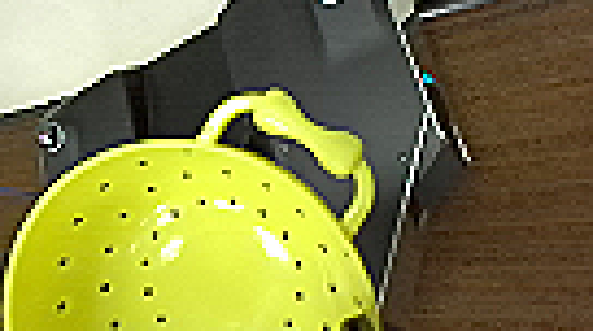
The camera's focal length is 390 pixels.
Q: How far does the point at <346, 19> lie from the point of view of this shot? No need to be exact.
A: 0.46 metres.
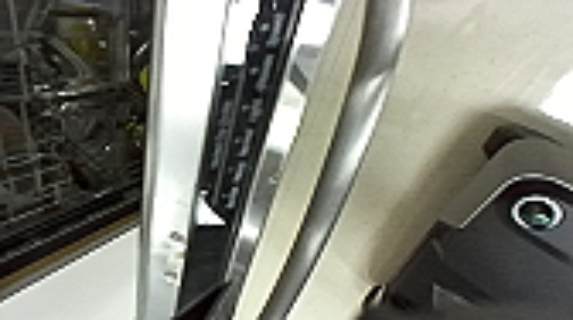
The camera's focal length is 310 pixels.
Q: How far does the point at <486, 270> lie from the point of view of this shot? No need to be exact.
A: 0.54 metres.
